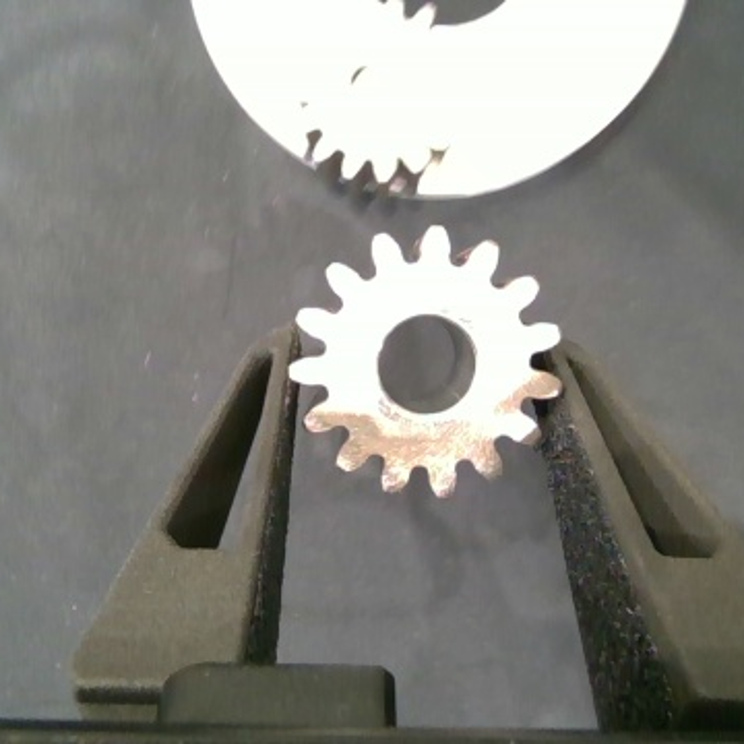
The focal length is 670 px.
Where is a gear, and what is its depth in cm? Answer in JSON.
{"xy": [437, 288], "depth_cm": 10.1}
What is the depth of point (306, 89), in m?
0.182
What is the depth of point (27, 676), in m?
0.198
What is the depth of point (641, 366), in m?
0.193
